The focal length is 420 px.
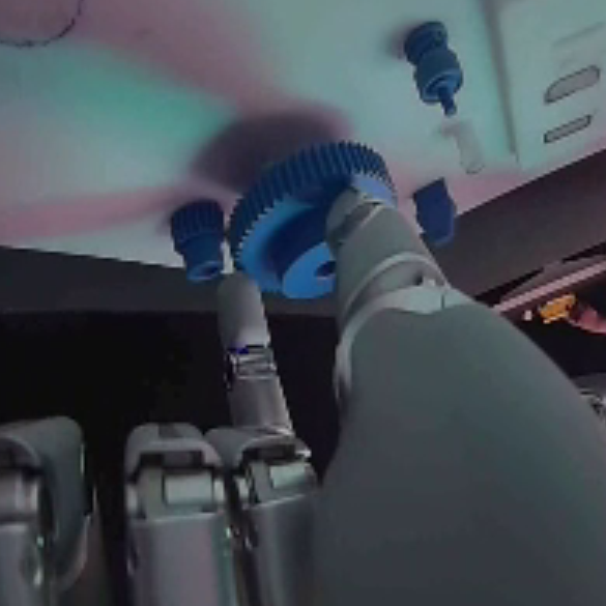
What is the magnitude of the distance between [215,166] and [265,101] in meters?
0.03

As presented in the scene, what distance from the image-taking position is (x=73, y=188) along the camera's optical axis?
0.404 ft

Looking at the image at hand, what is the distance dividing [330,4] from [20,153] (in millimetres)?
87

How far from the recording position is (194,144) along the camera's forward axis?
12.8 cm

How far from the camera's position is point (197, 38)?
0.306ft

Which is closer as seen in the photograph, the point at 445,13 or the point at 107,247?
the point at 445,13

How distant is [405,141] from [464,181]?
6.8 centimetres

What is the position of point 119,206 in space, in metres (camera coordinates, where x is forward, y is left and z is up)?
(0.142, 0.065, 0.029)

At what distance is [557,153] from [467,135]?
0.07 m

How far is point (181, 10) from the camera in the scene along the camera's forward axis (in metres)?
0.09

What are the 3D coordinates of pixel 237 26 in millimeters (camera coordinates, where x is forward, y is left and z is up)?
(94, 16, 53)

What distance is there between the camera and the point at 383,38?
4.32 inches

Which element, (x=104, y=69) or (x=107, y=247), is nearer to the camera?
(x=104, y=69)

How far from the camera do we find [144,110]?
0.353ft

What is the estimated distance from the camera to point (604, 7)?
0.10 m

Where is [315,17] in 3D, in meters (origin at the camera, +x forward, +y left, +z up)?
(0.098, -0.002, 0.057)

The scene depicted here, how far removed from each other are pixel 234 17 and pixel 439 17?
56 mm

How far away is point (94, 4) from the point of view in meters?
0.07

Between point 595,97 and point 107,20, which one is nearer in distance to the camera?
point 107,20

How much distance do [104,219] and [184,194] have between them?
3.1 centimetres

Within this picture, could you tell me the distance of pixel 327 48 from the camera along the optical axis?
0.11m
